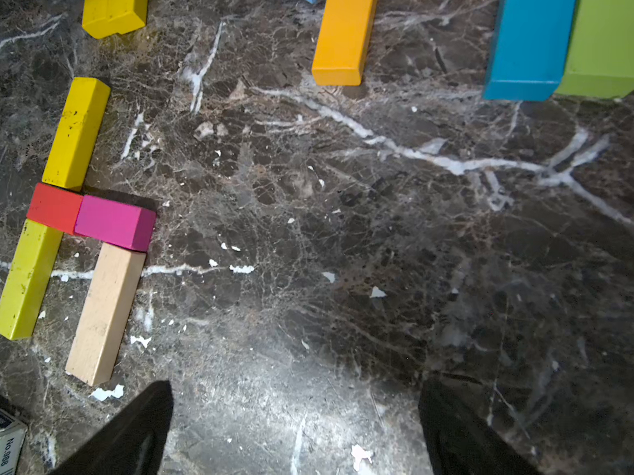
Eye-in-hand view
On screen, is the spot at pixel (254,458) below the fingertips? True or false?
True.
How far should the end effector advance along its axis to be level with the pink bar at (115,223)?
12.1 centimeters.
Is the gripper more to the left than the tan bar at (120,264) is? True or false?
False.
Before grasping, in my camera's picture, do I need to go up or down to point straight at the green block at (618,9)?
Up.
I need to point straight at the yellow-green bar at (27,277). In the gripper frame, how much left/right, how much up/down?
21.7 centimeters to the left; 4.1 centimeters down.
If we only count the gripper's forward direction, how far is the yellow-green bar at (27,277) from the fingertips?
12.2 centimeters.
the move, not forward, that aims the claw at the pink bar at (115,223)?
13.2 centimeters to the left; 0.5 centimeters up.
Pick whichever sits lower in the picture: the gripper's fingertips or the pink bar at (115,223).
The gripper's fingertips.
